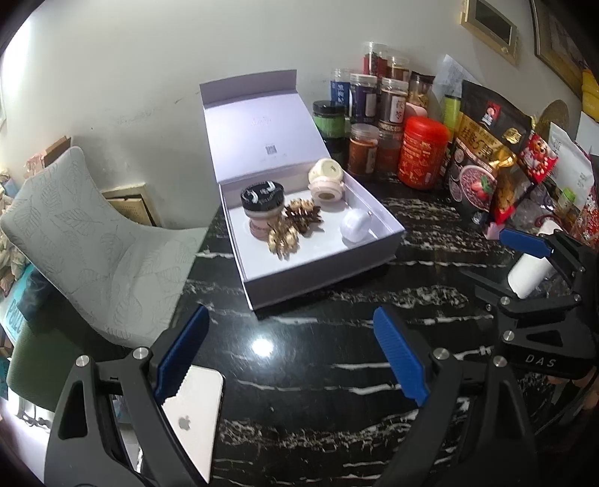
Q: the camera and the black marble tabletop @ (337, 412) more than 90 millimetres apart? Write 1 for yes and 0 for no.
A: 1
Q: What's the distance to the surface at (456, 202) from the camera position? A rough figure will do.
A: 41 centimetres
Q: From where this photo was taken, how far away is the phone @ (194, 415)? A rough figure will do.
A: 18 centimetres
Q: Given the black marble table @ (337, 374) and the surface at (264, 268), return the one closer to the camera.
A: the black marble table @ (337, 374)
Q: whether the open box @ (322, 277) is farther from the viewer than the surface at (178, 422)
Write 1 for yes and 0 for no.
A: 1
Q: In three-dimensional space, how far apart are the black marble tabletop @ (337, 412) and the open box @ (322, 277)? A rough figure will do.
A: 17 centimetres
